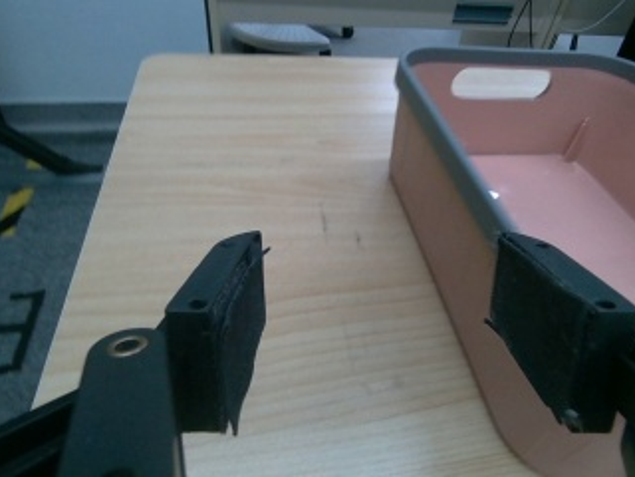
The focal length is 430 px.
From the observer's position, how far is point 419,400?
0.692 ft

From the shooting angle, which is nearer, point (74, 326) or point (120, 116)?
point (74, 326)

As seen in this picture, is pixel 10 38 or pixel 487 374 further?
pixel 10 38

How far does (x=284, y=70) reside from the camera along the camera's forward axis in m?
0.483

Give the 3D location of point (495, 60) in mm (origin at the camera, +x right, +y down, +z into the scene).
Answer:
(135, -134, 319)

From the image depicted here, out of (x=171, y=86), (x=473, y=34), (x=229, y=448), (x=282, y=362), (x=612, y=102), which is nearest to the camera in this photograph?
(x=229, y=448)

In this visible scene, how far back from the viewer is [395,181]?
0.329m

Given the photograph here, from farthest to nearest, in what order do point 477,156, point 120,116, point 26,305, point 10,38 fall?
point 120,116 > point 10,38 > point 26,305 > point 477,156

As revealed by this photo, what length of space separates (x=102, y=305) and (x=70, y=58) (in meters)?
1.269

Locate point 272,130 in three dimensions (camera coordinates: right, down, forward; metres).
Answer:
(-0.039, -0.097, 0.387)

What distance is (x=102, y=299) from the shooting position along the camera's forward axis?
0.245 m

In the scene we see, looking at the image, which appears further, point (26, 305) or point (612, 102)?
point (26, 305)

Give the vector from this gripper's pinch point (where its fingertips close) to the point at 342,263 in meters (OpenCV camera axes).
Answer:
(0.002, 0.008, 0.162)

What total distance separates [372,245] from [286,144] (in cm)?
13.6

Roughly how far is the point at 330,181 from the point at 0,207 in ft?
3.775

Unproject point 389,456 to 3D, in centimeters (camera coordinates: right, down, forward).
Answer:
(3.3, 9.8, 19.2)

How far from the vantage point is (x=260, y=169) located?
1.124 ft

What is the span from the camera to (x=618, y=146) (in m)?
0.312

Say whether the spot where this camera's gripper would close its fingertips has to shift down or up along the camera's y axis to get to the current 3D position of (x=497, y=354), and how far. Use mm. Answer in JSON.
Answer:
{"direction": "down", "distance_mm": 46}

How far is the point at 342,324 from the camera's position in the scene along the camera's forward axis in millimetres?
241

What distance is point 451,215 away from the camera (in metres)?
0.224

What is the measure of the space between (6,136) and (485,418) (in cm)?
126.5

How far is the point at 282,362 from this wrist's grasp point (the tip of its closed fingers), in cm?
12.7

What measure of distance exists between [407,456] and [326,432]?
0.038 metres

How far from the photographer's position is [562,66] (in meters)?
0.327

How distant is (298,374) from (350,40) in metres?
2.147

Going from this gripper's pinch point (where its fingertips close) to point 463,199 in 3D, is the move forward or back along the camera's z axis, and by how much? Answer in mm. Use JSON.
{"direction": "forward", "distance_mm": 87}
